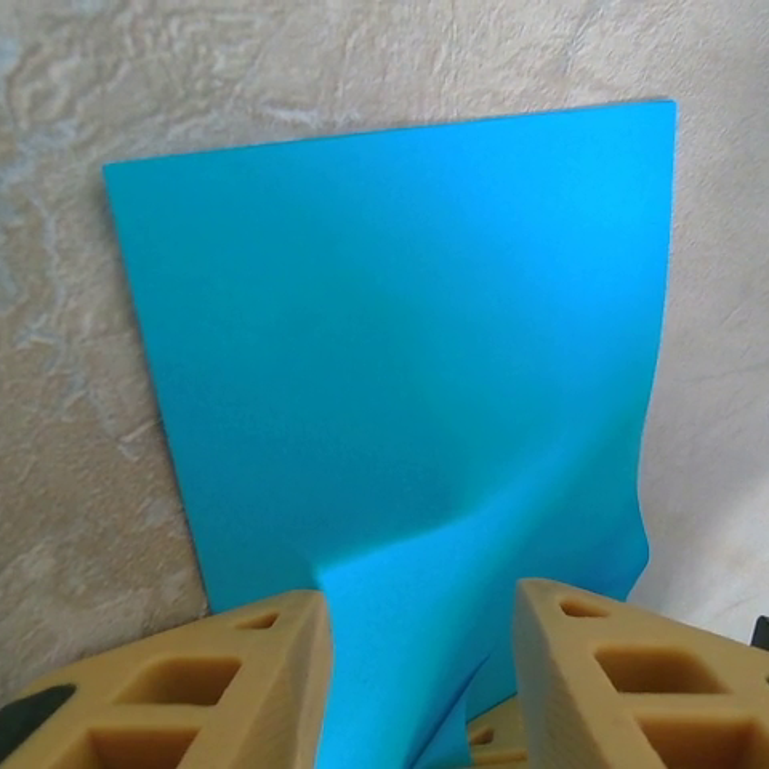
hand-frame displacement to the teal sheet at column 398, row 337 = Left 0.002 m, up 0.039 m, forward 0.012 m
